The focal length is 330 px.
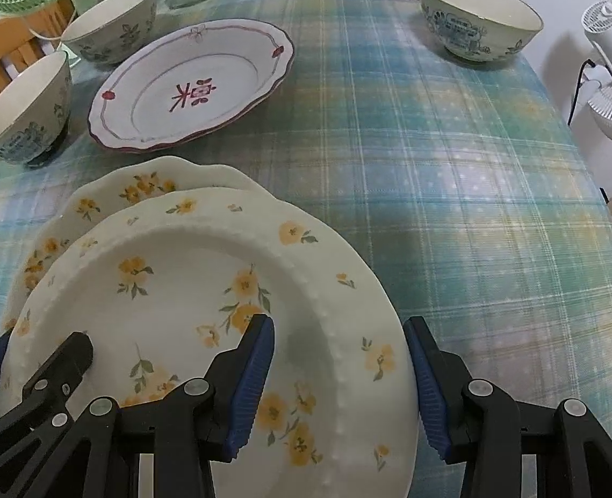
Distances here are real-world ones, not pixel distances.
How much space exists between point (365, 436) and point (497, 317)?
0.376ft

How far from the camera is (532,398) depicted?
0.448ft

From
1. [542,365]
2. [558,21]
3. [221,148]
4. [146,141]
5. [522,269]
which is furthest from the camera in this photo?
[558,21]

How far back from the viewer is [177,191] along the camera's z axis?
159mm

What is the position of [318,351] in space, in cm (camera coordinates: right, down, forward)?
(0.4, 3.5, 11.0)

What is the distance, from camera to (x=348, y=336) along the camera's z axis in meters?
0.107

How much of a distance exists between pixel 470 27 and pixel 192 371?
298 millimetres

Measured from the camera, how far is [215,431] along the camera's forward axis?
0.069 m

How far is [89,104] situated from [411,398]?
14.85 inches

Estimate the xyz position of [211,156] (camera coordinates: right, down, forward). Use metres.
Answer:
(-0.067, -0.064, 0.219)

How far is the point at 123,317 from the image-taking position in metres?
0.146

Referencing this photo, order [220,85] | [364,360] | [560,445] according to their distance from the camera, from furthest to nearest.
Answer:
1. [220,85]
2. [364,360]
3. [560,445]

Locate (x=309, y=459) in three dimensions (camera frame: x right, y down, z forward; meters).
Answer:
(0.000, 0.070, 0.094)

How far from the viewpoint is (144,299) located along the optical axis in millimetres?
149

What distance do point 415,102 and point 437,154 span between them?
56 millimetres

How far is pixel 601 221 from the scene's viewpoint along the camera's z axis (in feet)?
0.576

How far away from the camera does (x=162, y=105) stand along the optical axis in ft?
0.798

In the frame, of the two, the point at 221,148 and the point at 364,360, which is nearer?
the point at 364,360

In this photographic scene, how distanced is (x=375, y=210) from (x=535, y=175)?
0.430ft

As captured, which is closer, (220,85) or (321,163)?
(321,163)

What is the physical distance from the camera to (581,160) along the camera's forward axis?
201 millimetres

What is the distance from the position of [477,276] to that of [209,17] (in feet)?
1.330

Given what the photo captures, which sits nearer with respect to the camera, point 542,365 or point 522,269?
point 542,365
